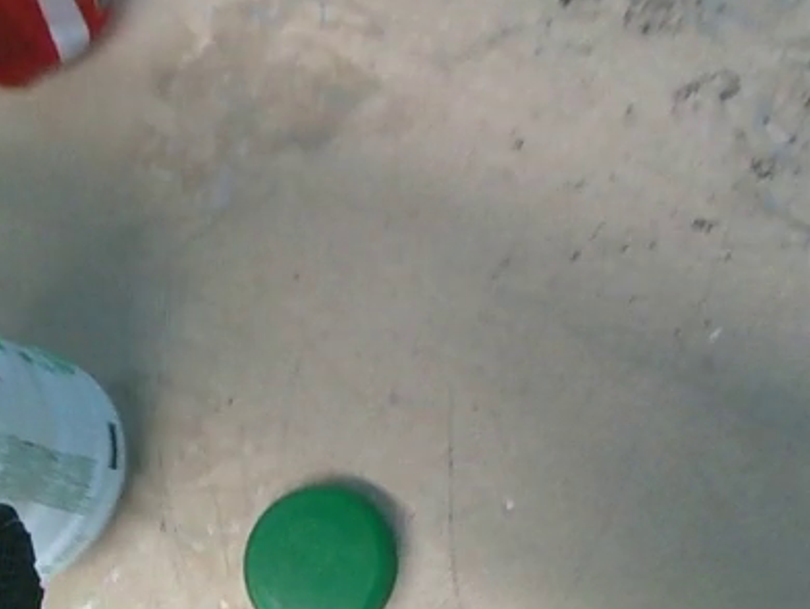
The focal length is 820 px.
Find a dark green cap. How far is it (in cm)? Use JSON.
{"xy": [320, 553], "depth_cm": 21.6}
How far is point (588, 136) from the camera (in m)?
0.258
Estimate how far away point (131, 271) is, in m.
0.267
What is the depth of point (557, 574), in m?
0.212
